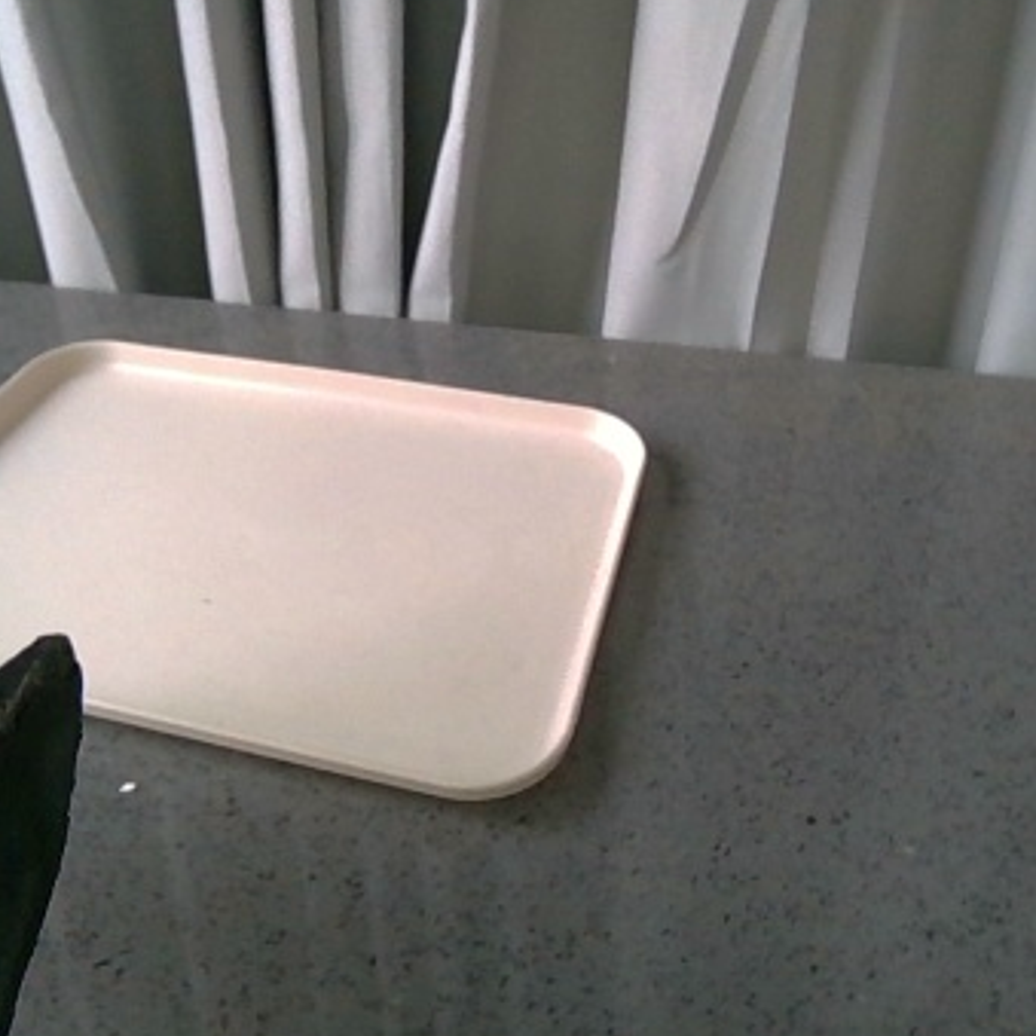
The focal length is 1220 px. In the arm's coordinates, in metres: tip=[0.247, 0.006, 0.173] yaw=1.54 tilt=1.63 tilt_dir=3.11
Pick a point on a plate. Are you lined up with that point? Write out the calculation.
Plate: pixel (246, 545)
Spot straight below the gripper: below the picture
Error right in the picture ≈ -0.110 m
Error up in the picture ≈ 0.338 m
Picture right, in the arm's axes = (cos(yaw), sin(yaw)) = (cos(1.54), sin(1.54)) = (0.031, 1.000)
Picture up, in the arm's axes = (-sin(yaw), cos(yaw)) = (-1.000, 0.031)
Move = error right × picture right + error up × picture up = -0.110 × (0.031, 1.000) + 0.338 × (-1.000, 0.031) = (-0.341, -0.100) m
New position = tip + move = (0.247, 0.006) + (-0.341, -0.100) = (-0.094, -0.094) m
Length of the move = √((-0.341)² + (-0.100)²) = 0.355 m
Lined up (within 0.02 m)? 0.355 ≥ 0.02, so no
